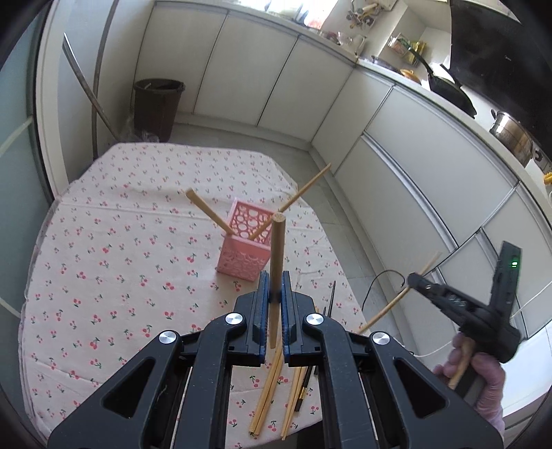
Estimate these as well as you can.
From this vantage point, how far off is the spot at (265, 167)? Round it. Around 0.59m.
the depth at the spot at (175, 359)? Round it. I'd say 0.06m.
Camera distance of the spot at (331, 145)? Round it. Its depth is about 1.21m.
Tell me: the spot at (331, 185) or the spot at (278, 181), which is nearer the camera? Pretty sure it's the spot at (278, 181).
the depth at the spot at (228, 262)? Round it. 0.31m.
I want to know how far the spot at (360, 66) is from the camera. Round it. Depth: 0.94m.
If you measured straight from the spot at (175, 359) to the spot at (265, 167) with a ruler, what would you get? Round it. They're about 0.57m apart.
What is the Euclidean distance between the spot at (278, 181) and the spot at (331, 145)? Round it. 0.81m or so.
